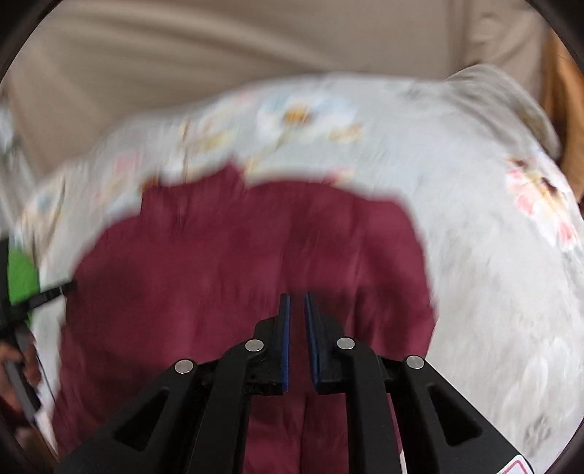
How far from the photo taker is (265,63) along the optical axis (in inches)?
14.08

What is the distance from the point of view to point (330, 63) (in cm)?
36.5

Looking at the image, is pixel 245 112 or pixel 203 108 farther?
pixel 203 108

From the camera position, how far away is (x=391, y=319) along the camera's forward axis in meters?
0.151

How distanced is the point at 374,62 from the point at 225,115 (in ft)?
1.131

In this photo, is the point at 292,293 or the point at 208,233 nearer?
the point at 292,293

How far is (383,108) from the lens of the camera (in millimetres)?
298

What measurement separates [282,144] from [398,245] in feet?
0.715

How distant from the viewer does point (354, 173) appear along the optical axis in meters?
0.253

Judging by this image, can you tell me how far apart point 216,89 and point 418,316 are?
57.1 cm

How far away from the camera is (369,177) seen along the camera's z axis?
9.66 inches

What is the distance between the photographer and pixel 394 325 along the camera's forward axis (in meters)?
0.148

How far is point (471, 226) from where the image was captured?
20.4cm

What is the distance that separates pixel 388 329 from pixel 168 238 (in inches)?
10.39

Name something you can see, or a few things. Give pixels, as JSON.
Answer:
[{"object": "floral blanket", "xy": [493, 274]}]

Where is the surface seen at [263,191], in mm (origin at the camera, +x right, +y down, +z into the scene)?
(-36, -62, 258)

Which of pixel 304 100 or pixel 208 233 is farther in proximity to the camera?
pixel 304 100

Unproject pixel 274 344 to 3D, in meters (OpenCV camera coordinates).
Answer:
(-0.008, 0.039, 0.082)
